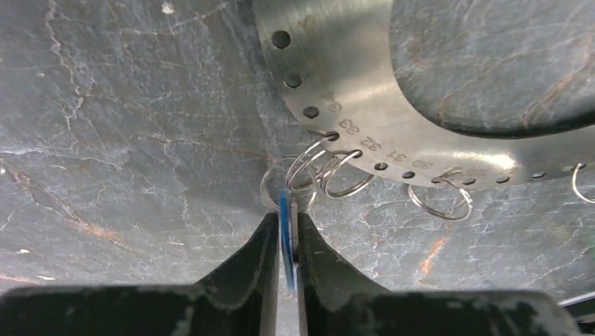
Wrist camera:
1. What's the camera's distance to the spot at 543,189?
Roughly 135 mm
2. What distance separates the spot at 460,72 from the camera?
Roughly 88 mm
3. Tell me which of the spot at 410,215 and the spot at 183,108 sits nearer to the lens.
The spot at 183,108
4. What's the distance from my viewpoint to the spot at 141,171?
Roughly 122 mm
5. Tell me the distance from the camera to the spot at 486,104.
Roughly 97 mm
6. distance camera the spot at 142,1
Roughly 71 mm
